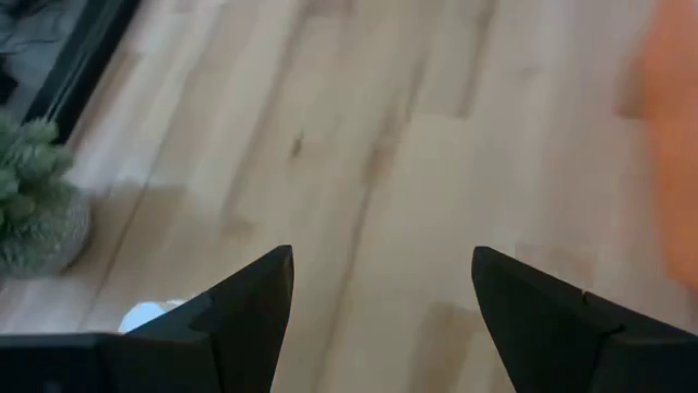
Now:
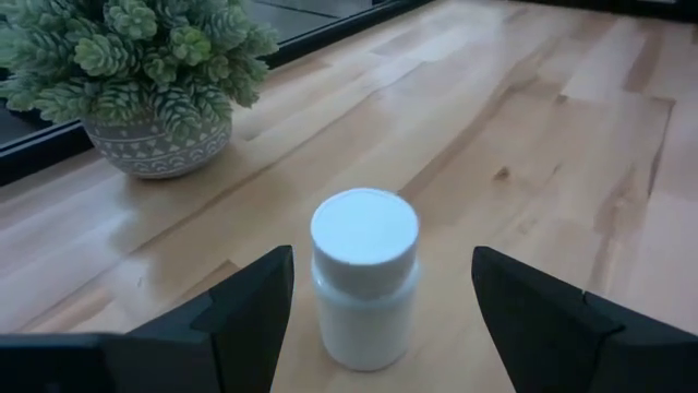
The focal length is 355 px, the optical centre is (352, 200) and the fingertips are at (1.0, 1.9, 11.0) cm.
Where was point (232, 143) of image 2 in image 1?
[97, 205]
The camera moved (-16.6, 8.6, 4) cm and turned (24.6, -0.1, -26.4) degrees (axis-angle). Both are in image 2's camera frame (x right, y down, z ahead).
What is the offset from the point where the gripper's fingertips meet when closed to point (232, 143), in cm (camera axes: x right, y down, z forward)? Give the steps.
Match in image 1: (97, 205)
Lens distortion: small
Corrected for the turn = (97, 205) rotated by (-24.6, 0.1, 26.4) degrees = (81, 238)
Disparity in x = 81 - 232 = -151 px
Pixels from centre = 81 - 352 = -271 px
Depth = (focal length * move right - pixels from centre * move ahead) / disparity = (355 * (-16.6) - (-271) * 4) / (-151) = (-5893 - (-1084)) / (-151) = -4809 / (-151) = 31.8 cm
Right of the camera = (x - centre x) * depth / focal length = (232 - 352) * 31.8 / 355 = -10.7 cm
Down from the camera = (y - centre y) * depth / focal length = (143 - 200) * 31.8 / 355 = -5.1 cm
From the fingertips = (right, down, depth) - fingertips = (-10.7, -5.1, 31.8) - (1.0, 1.9, 11.0) = (-11.7, -7.0, 20.8) cm
Between the fingers? no
